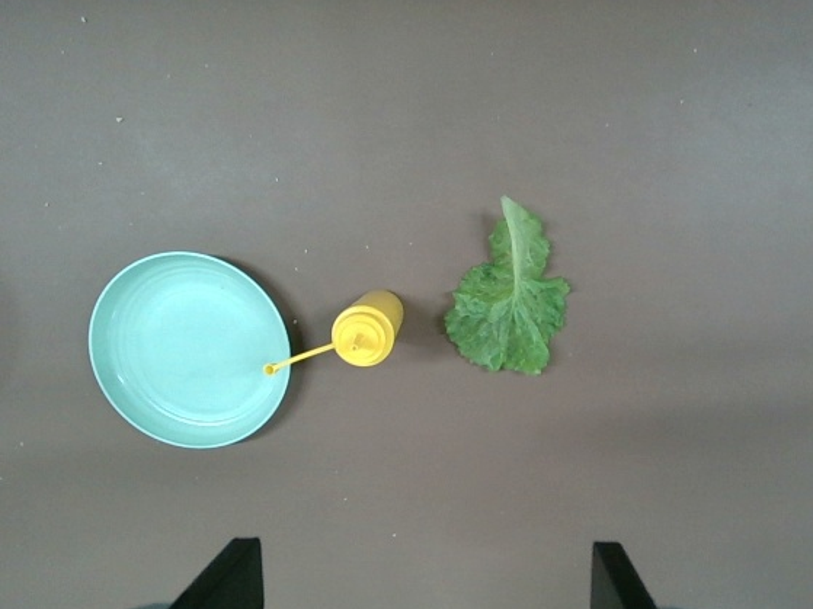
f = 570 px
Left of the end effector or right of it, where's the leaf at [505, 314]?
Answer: The leaf at [505, 314]? right.
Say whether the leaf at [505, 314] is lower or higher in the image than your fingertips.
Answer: The leaf at [505, 314] is higher in the image.
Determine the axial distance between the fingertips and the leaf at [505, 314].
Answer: Close to 0.393 m.
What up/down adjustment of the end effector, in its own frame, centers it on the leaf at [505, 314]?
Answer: The gripper should go 0.049 m up.
